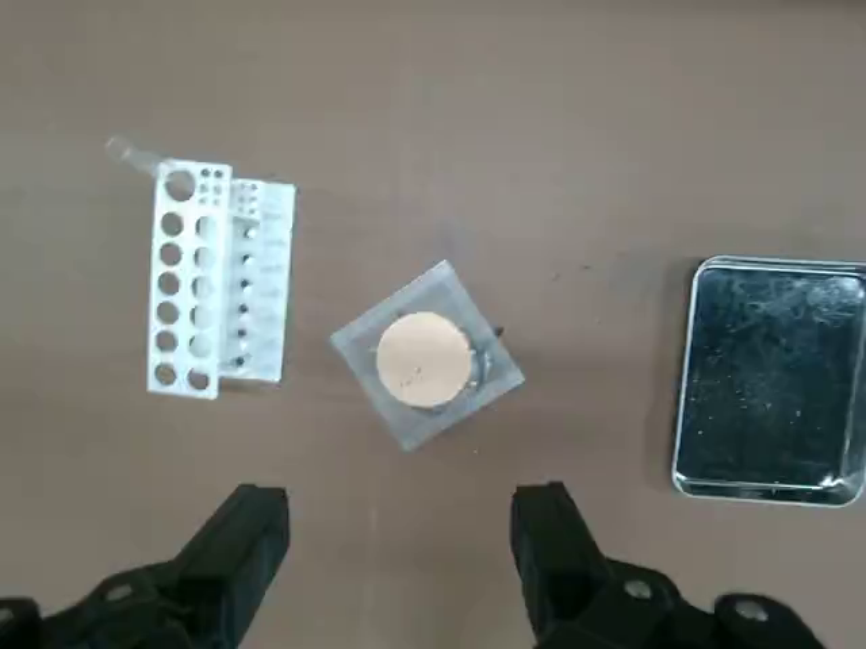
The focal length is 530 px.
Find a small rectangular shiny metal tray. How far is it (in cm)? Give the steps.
Position in the image: (771, 419)
Opposite edges: (767, 499), (780, 260)
Apparent size = sqrt((780 - 767)^2 + (499 - 260)^2) = 239 px
Actual size: about 26.3 cm
Distance = focal length * actual size / apparent size = 530 * 26.3 / 239 = 58.3 cm
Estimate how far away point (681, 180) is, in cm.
54.7
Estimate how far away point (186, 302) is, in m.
0.493
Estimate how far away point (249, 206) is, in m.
0.564
